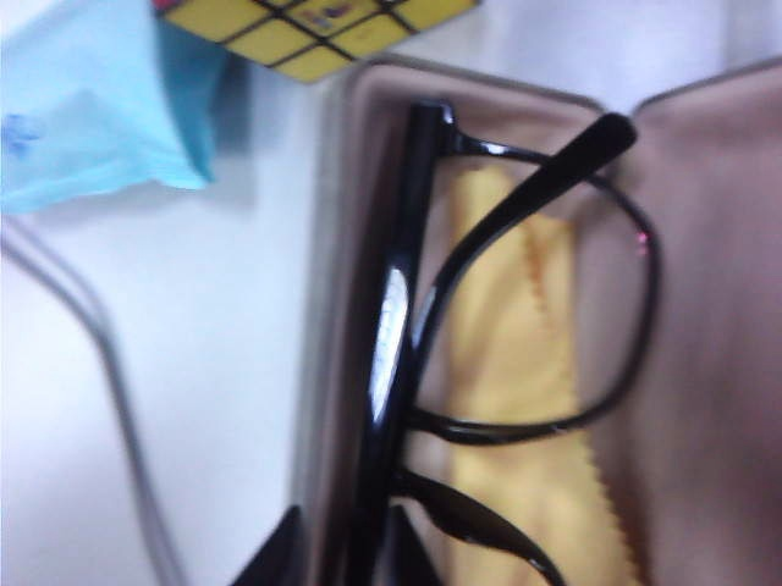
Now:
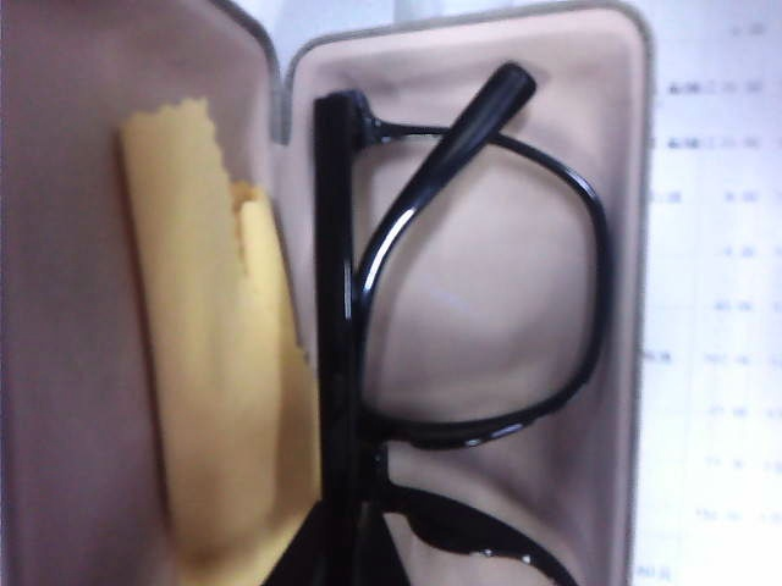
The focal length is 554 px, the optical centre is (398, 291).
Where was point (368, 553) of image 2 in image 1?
on the gripper
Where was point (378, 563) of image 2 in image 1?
on the gripper
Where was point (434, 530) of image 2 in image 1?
moved
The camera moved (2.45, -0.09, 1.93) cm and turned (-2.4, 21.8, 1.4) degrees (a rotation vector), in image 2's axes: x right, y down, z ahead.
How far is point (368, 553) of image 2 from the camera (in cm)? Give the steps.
Match in image 1: it moves with the camera, so can't triangulate
Depth by eye ≈ 8.2 cm
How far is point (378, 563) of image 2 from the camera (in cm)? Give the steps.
Match in image 1: it moves with the camera, so can't triangulate
Depth by eye ≈ 8.0 cm
